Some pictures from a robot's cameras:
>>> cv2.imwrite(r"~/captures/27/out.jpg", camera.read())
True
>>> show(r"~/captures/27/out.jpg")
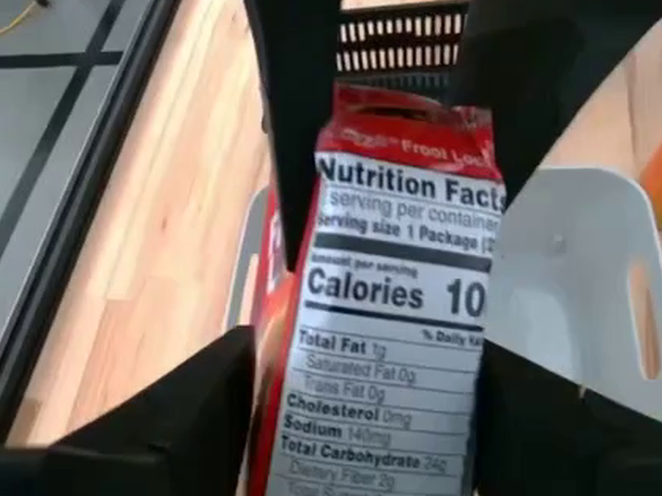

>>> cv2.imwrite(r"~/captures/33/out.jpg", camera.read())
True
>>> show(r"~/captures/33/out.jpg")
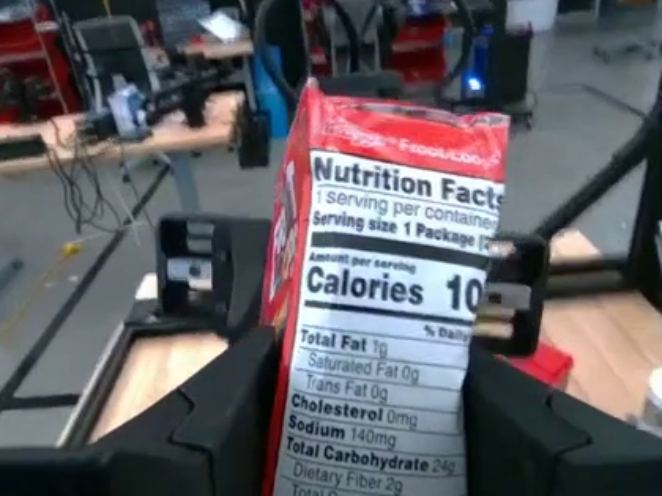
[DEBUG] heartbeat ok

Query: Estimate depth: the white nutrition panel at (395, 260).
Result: 8.3 centimetres
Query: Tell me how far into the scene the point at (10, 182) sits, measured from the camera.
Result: 403.4 centimetres
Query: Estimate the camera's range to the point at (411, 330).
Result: 8.1 centimetres
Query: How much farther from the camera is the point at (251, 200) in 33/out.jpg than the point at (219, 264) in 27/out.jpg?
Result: 291.5 centimetres
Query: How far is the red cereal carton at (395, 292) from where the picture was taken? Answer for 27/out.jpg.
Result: 8.0 centimetres
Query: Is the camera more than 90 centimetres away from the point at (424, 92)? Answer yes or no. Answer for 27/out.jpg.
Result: no
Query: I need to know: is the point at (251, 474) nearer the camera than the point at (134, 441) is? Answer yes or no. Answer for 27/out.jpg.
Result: no
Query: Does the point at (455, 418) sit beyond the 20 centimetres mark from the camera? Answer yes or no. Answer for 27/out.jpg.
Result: no
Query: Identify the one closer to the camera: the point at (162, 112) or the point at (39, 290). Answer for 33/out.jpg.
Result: the point at (162, 112)
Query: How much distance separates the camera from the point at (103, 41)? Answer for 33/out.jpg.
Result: 338.0 centimetres
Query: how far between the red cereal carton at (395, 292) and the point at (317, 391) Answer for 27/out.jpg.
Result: 2.0 centimetres
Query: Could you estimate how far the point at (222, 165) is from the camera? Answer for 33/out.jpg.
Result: 387.9 centimetres
